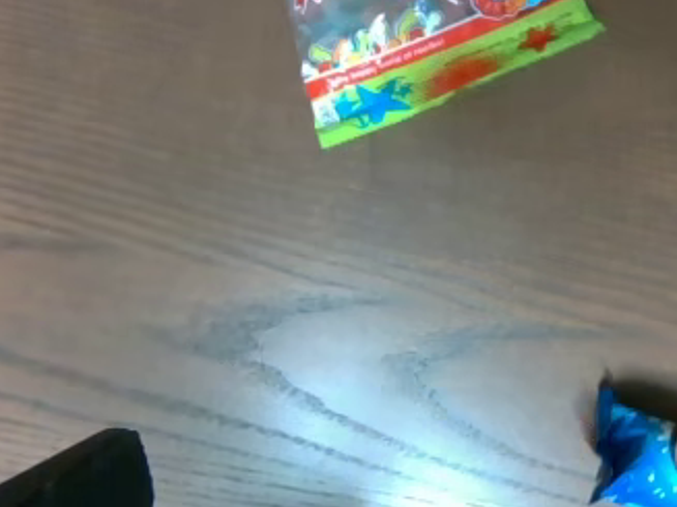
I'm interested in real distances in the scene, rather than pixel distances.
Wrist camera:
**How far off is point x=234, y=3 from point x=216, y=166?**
8.0 centimetres

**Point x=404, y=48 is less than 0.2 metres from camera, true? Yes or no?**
No

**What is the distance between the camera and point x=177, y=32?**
34.2 centimetres

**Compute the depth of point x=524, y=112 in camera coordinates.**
31.9 centimetres

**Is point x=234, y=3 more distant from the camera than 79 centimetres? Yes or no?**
No

